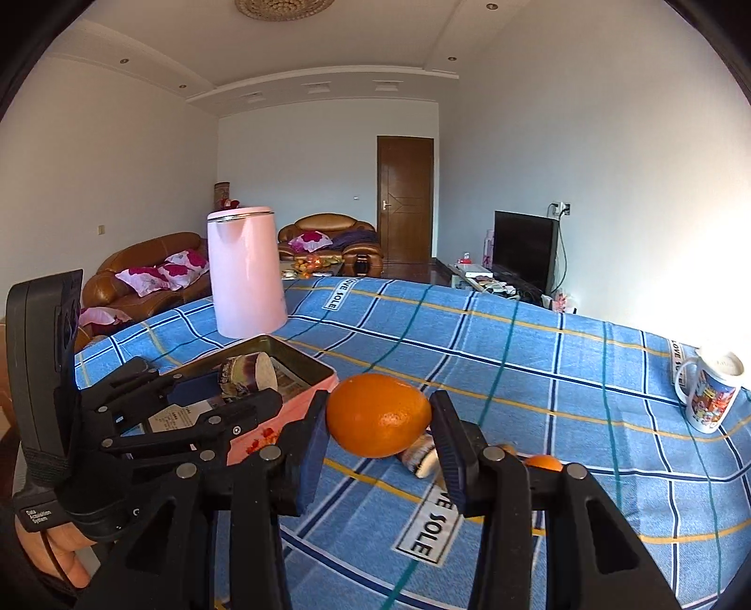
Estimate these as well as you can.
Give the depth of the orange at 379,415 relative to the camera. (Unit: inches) It's 3.9 inches away.
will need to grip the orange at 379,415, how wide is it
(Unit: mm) About 39 millimetres.
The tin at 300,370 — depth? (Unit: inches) I'd say 13.4 inches.
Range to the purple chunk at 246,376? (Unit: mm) Approximately 156 millimetres.
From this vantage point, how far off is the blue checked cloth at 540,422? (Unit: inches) About 10.3 inches from the camera.
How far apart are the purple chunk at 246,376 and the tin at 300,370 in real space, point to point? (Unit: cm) About 18.7 centimetres apart.
